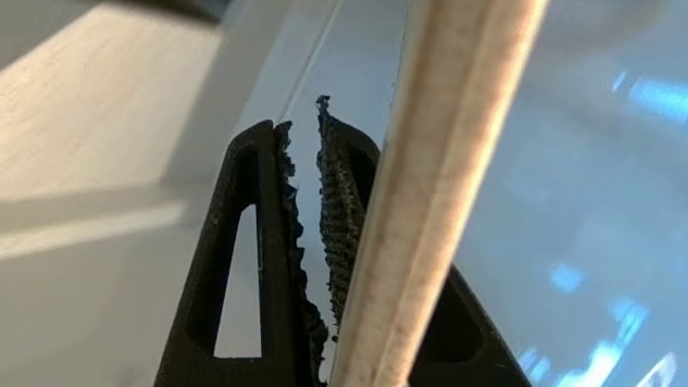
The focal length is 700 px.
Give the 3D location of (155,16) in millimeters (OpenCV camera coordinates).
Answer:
(-144, -134, 514)

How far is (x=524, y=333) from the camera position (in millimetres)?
691

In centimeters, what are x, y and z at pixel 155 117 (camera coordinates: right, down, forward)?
(-16.3, -6.5, 58.7)

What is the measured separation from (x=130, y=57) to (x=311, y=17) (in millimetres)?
254

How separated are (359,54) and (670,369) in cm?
40.0

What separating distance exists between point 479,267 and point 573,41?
22.2 centimetres

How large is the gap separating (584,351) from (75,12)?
53.1cm

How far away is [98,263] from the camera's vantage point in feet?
1.560

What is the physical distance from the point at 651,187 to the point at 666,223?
3.3 centimetres

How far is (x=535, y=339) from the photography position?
2.267 feet

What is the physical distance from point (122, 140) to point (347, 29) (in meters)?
0.269

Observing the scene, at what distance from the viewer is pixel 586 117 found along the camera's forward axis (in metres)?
0.660

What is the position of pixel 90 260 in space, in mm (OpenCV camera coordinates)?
(-178, 47, 473)

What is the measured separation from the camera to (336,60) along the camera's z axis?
71.6 cm

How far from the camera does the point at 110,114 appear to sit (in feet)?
1.697

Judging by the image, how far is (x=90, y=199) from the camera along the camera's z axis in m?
0.531

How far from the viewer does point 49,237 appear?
0.453 meters

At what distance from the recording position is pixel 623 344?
674mm
